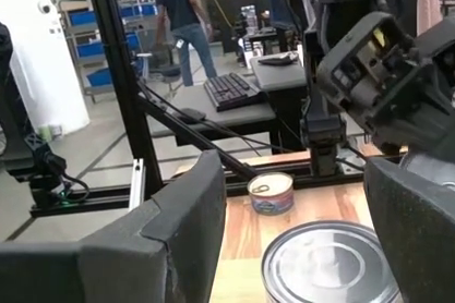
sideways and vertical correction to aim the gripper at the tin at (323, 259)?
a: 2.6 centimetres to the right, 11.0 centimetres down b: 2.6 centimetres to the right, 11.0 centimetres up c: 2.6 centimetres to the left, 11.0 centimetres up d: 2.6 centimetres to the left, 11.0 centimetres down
a

